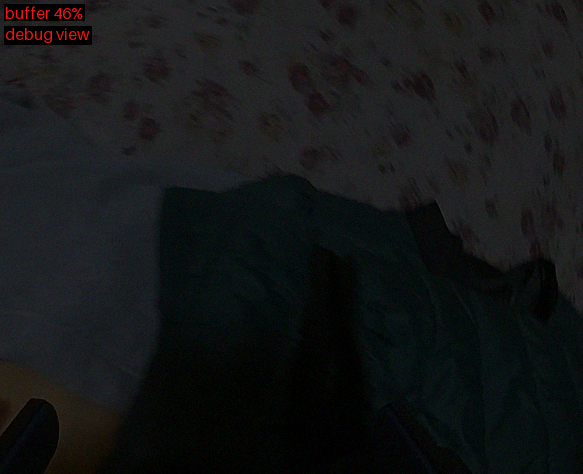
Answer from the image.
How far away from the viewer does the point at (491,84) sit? 33.8 centimeters
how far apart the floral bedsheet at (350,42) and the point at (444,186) 15.5 centimeters
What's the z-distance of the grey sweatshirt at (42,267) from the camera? 20.5 centimeters
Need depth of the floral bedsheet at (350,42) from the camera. 33.5 centimeters
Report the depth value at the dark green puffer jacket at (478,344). 21.5 centimeters
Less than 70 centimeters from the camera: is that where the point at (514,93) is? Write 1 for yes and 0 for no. 1
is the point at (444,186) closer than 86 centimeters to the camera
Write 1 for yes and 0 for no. 1
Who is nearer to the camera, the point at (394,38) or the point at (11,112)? The point at (11,112)
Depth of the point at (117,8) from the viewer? 33.8 centimeters
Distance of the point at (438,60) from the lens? 33.4 centimeters
